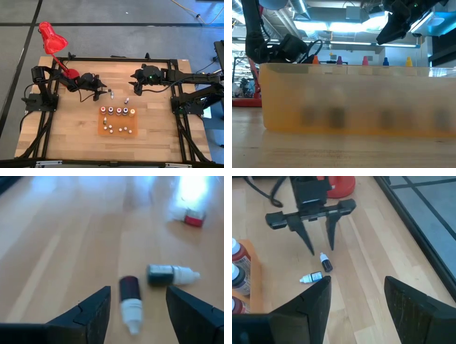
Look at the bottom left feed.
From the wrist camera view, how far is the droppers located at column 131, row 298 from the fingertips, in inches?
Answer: about 0.7 inches
